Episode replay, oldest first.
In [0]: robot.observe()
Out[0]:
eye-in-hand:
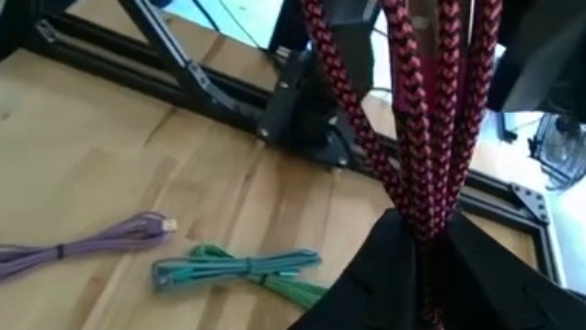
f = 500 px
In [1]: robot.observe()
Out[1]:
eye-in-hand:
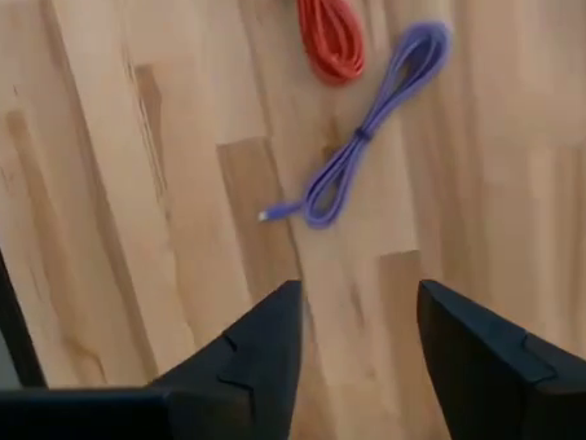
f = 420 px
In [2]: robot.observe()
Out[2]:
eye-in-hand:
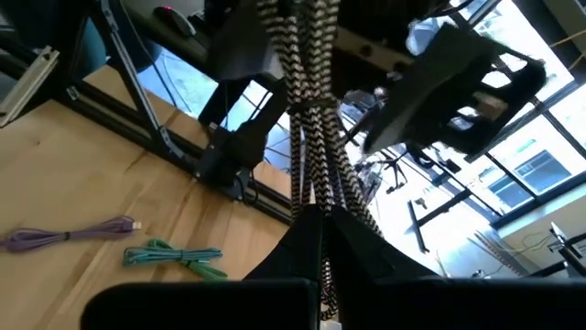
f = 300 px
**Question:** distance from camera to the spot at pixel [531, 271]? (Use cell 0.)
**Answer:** ~70 millimeters

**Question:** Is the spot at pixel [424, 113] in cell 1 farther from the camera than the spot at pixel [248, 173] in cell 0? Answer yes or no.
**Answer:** no

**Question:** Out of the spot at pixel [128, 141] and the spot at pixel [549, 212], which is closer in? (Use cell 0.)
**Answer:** the spot at pixel [128, 141]

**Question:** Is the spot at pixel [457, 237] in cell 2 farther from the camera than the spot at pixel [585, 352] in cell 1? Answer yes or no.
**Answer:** yes

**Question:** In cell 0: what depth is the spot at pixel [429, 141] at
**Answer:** ~85 millimeters

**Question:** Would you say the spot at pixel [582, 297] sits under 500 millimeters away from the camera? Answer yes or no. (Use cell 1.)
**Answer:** yes

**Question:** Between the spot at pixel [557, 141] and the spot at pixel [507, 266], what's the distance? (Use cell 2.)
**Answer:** ~1785 millimeters

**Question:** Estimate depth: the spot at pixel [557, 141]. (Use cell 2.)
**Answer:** ~3895 millimeters

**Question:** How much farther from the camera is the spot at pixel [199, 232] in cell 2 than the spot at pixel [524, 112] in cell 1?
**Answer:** 304 millimeters

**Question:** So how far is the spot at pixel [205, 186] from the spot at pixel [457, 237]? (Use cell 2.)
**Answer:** ~3934 millimeters

